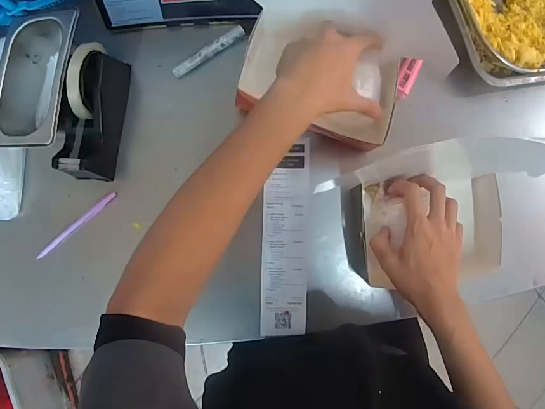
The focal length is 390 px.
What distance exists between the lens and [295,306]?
46.7cm

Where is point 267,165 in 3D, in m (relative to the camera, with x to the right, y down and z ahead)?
(-0.004, -0.031, 0.311)

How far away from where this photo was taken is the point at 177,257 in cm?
28.0

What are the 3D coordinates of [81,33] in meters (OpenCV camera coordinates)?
(-0.269, -0.245, 0.468)

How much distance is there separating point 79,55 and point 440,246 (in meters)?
0.450

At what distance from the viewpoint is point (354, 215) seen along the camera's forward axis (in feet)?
1.545

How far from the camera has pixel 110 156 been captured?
1.544 feet

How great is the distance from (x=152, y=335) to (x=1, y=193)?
332 millimetres

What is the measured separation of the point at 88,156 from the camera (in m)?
0.430

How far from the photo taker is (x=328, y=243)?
1.541 feet

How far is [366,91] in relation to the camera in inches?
16.57

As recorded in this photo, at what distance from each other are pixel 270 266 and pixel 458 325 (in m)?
0.232

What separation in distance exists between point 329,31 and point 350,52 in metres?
0.030

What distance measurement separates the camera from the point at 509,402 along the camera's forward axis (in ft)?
1.017

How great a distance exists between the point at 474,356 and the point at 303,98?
29.8 centimetres

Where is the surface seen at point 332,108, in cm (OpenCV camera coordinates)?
(5.5, -8.9, 35.2)

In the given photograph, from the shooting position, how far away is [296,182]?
1.562ft
